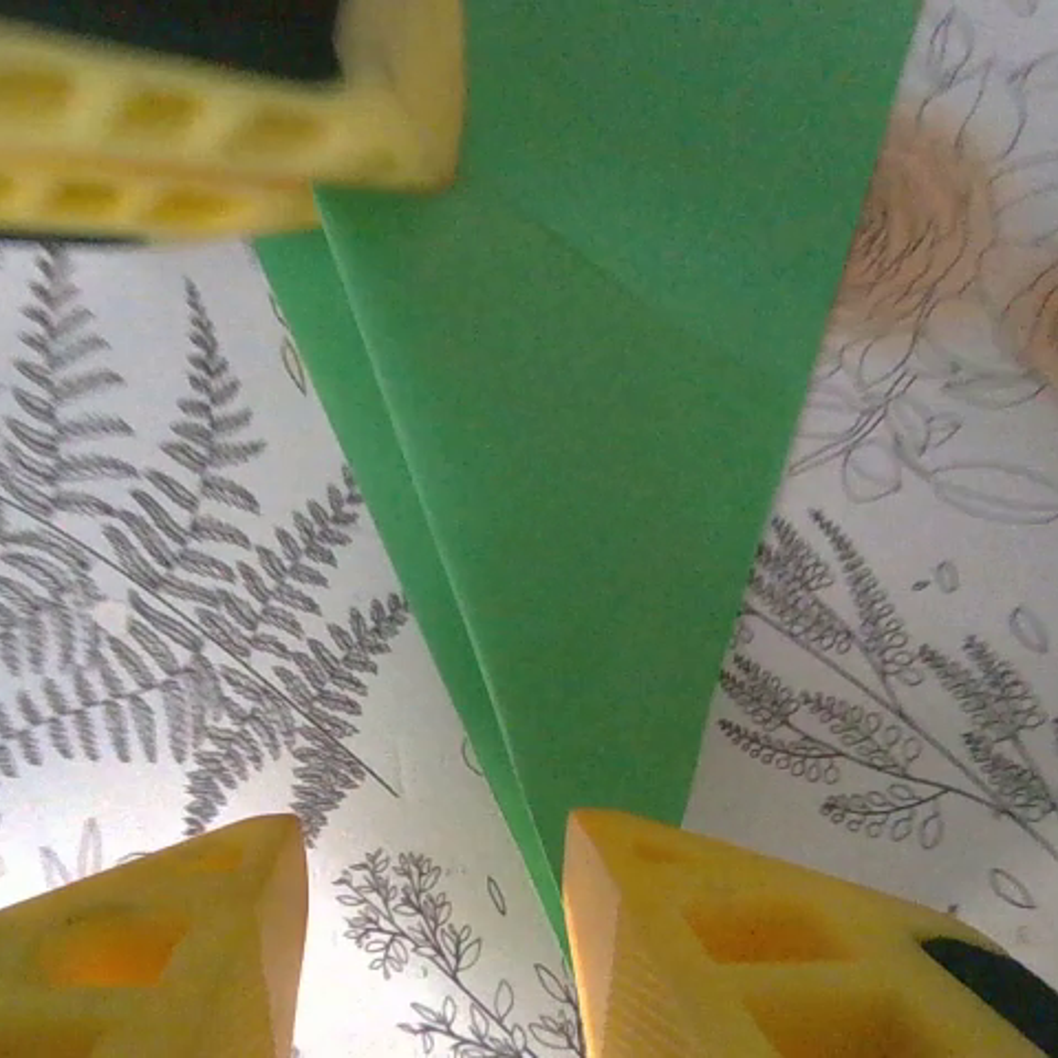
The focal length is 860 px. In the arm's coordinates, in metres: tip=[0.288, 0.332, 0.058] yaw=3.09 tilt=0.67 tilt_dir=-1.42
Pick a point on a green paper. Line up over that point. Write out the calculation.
Green paper: pixel (646, 287)
Spot straight below the gripper: (474, 813)
Error right in the picture ≈ 0.030 m
Error up in the picture ≈ 0.077 m
Picture right, in the arm's axes = (cos(yaw), sin(yaw)) = (cos(3.09), sin(3.09)) = (-0.999, 0.052)
Picture up, in the arm's axes = (-sin(yaw), cos(yaw)) = (-0.052, -0.999)
Move = error right × picture right + error up × picture up = 0.030 × (-0.999, 0.052) + 0.077 × (-0.052, -0.999) = (-0.034, -0.075) m
Goal = tip + move = (0.288, 0.332) + (-0.034, -0.075) = (0.254, 0.257) m
Distance to move = √((-0.034)² + (-0.075)²) = 0.082 m
Already lined up (within 0.02 m)? 0.082 ≥ 0.02, so no
